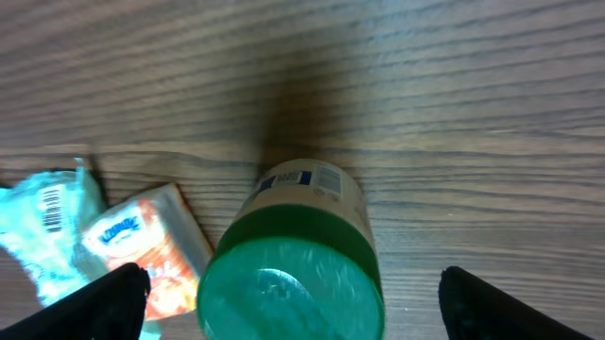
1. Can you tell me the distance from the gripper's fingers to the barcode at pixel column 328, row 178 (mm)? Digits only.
59
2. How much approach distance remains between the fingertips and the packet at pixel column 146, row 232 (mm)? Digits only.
62
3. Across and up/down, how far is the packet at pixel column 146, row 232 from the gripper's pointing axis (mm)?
left 83, down 28
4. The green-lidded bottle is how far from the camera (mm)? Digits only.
92
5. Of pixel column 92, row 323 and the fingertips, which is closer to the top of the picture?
the fingertips
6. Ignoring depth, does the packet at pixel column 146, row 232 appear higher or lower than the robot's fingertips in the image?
higher
